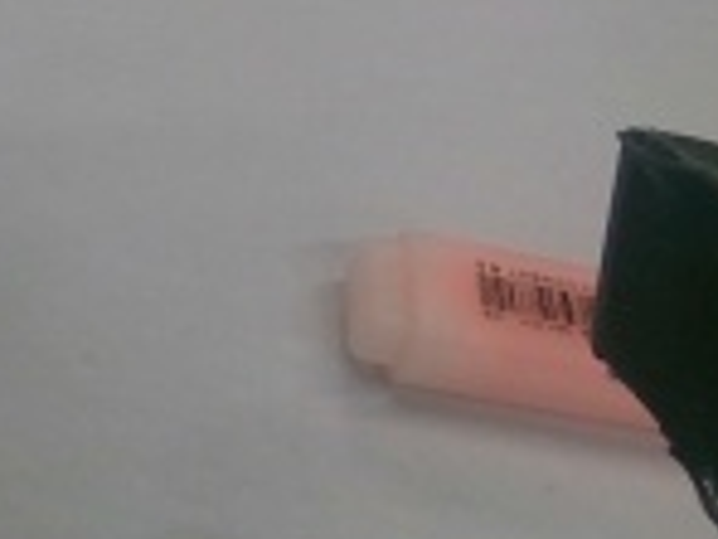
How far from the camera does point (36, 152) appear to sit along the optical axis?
176mm

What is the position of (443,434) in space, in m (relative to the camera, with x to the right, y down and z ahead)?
(0.012, 0.025, 0.175)

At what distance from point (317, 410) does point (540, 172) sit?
0.076 metres

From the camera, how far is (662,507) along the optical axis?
0.600ft

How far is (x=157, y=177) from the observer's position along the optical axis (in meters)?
0.183

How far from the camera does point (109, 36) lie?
0.198m

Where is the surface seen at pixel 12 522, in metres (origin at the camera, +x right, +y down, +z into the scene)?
(-0.047, 0.035, 0.140)

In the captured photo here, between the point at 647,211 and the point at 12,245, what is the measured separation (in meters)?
0.103

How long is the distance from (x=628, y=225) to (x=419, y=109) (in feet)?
0.387

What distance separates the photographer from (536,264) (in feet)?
0.596

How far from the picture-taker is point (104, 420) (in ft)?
0.504

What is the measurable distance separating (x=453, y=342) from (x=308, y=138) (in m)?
0.053

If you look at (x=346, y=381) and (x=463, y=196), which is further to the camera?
(x=463, y=196)

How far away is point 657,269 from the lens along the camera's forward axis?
0.100m

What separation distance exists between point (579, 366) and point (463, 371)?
1.8 cm

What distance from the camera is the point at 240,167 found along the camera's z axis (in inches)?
7.53

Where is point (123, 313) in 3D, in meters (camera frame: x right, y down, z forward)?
(-0.037, 0.007, 0.165)

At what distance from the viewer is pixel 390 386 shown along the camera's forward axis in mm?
176
